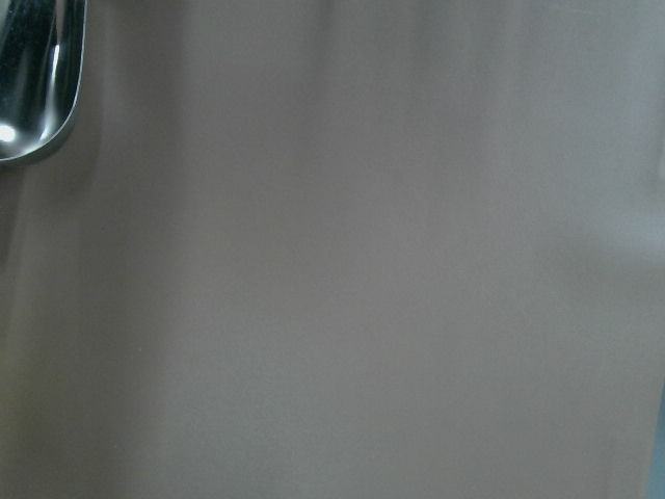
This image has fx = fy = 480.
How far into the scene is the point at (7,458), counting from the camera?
~34.9 centimeters
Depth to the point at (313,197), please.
~35.3 centimeters
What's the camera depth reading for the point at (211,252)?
~35.0 centimeters
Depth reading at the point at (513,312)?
~37.4 centimeters
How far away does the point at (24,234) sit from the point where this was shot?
~33.8 centimeters
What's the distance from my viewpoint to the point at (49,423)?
~35.0 centimeters
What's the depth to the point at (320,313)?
~36.1 centimeters
